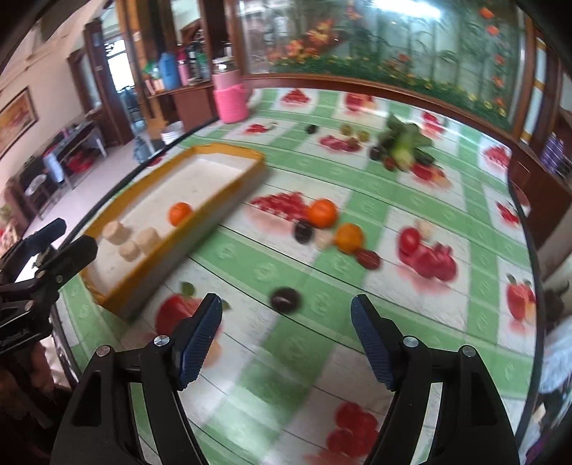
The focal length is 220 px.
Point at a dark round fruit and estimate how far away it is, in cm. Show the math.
Pixel: (285, 299)
Opposite edges: (270, 300), (301, 300)
Size in pixels = 301 - 270 = 31 px
Real size: about 2.8 cm
Depth = focal length * real size / size in pixels = 220 * 2.8 / 31 = 19.9 cm
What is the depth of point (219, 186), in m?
0.326
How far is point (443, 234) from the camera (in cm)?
23.8
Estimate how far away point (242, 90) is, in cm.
44.5
